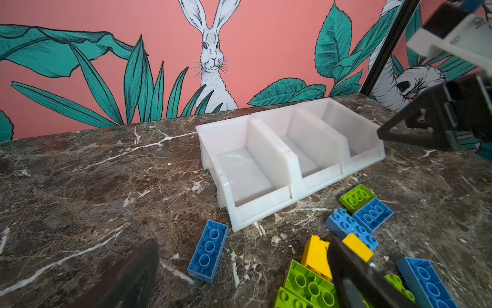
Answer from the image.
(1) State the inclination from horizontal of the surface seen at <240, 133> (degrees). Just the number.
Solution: 89
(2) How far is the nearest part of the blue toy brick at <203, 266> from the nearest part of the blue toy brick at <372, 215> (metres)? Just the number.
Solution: 0.201
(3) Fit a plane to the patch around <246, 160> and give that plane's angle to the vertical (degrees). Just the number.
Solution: 89
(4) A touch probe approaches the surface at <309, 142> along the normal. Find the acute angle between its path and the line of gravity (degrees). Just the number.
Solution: 87
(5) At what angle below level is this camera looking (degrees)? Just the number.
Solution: 42
